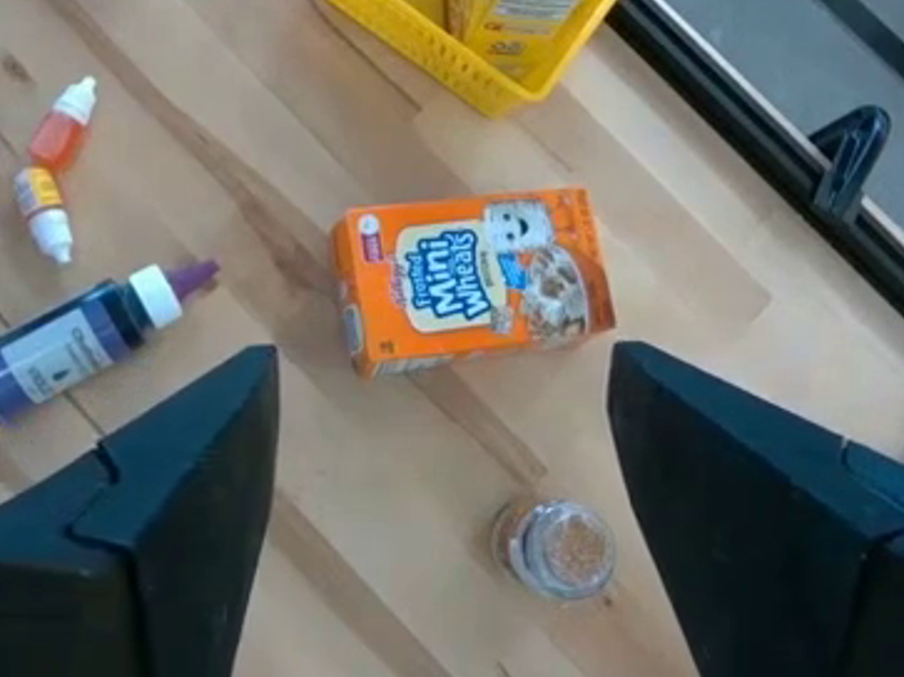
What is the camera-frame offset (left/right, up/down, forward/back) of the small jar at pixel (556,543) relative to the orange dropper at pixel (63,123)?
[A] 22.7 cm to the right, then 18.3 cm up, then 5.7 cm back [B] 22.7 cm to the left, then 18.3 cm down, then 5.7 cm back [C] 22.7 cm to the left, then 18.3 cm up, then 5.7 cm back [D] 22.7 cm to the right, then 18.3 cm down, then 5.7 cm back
D
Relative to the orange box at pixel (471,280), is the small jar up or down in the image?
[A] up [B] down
B
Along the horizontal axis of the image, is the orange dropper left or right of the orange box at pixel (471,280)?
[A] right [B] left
B
